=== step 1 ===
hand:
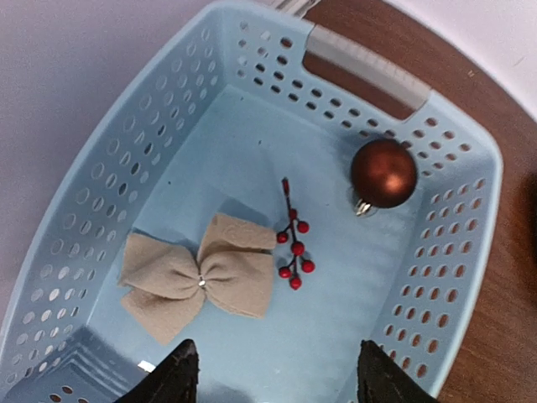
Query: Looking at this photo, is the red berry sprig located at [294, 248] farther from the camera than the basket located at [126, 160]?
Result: yep
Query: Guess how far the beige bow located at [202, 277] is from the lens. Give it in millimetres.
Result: 171 mm
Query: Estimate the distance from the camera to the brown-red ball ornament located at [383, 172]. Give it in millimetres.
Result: 170 mm
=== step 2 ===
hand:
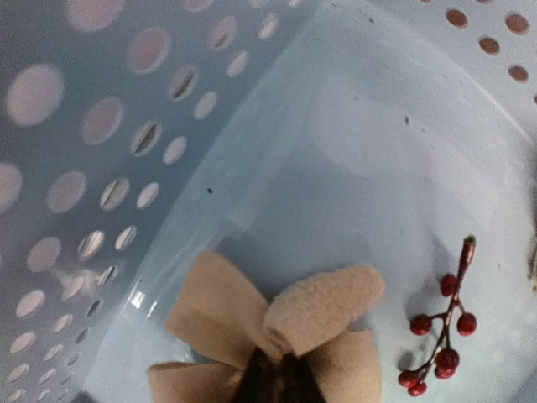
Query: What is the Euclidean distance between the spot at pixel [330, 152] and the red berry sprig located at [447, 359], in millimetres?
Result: 82 mm
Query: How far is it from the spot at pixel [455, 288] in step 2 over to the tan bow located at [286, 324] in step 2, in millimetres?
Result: 57 mm
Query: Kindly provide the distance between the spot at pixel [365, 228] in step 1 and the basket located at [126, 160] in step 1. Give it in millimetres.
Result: 168 mm
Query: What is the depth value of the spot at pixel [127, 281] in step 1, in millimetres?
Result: 160 mm
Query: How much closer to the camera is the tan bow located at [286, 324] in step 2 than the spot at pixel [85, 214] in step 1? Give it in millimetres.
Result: 47 mm
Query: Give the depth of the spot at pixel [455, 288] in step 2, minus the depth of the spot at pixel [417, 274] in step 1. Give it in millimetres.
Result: -95 mm
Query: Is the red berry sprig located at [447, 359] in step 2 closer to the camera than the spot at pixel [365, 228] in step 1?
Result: yep
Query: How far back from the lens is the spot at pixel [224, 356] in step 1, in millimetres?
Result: 174 mm
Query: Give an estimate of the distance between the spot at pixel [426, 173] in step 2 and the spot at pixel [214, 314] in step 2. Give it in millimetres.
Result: 88 mm
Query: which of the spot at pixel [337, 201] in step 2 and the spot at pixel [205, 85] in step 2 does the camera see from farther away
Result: the spot at pixel [337, 201] in step 2
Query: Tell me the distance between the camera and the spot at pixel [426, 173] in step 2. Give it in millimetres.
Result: 90 mm
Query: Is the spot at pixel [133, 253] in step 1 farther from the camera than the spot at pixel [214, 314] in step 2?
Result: yep
